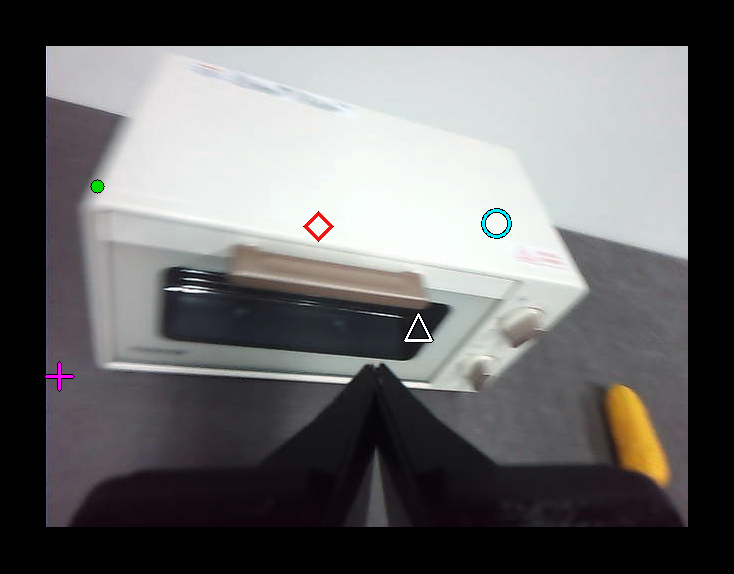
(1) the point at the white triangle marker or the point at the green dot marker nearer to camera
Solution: The point at the green dot marker.
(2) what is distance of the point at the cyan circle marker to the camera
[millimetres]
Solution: Roughly 399mm.
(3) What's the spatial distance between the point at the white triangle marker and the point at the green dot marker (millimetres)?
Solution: Roughly 259mm.
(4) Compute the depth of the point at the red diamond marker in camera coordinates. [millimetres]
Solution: Roughly 318mm.
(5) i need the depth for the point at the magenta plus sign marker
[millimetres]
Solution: Roughly 394mm.
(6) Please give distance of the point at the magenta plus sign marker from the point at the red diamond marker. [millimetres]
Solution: Roughly 271mm.
